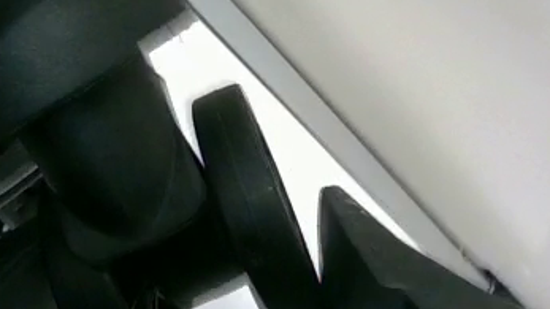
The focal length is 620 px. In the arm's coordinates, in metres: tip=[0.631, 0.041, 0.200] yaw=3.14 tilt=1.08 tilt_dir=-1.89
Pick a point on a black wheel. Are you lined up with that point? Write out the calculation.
Black wheel: at (243, 179)
Spot straight below the gripper: (42, 197)
Gap right in the picture ≈ -0.014 m, after correcting for the viewing angle (in raw pixels, the point is right of the landing spot)
Gap up in the picture ≈ 0.004 m
Picture right, in the arm's axes = (cos(yaw), sin(yaw)) = (cos(3.14), sin(3.14)) = (-1.000, 0.002)
Picture up, in the arm's axes = (-sin(yaw), cos(yaw)) = (-0.002, -1.000)
Move = gap right * picture right + gap up * picture up = -0.014 * (-1.000, 0.002) + 0.004 * (-0.002, -1.000) = (0.014, -0.004) m
New position = tip + move = (0.631, 0.041) + (0.014, -0.004) = (0.645, 0.037) m
Length of the move = sqrt(0.014^2 + (-0.004)^2) = 0.015 m
Lined up (within 0.02 m)? 0.015 < 0.02, so yes
